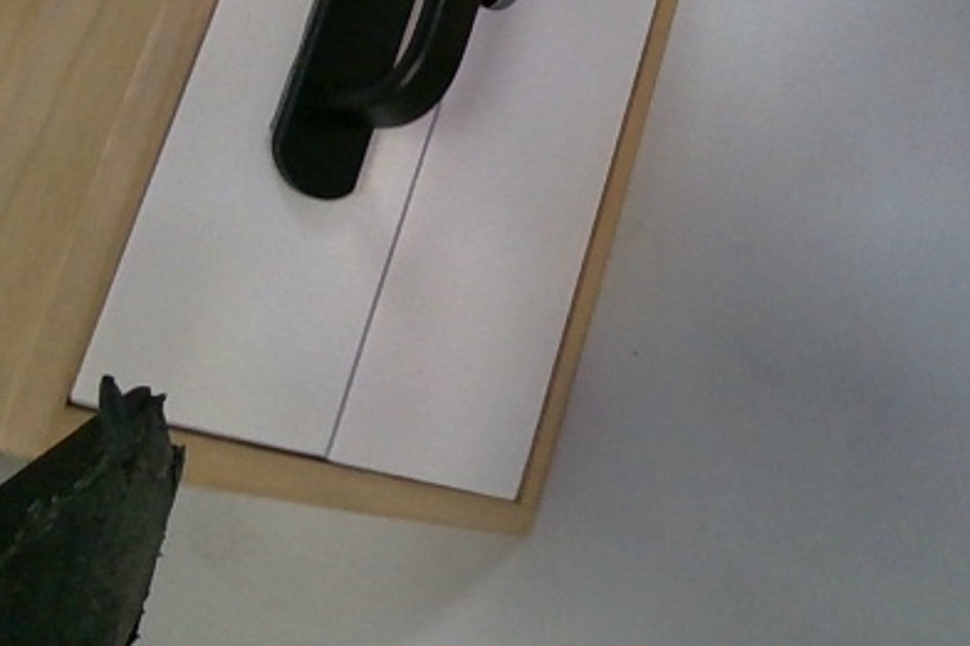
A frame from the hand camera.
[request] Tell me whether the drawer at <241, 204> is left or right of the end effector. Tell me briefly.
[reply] Left for the drawer at <241, 204>.
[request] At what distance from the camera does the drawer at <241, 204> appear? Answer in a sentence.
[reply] I'd say 23.2 cm.
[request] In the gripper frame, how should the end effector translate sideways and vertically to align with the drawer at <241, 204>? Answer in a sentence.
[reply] It's 6.4 cm left and 4.2 cm down in the gripper's frame.
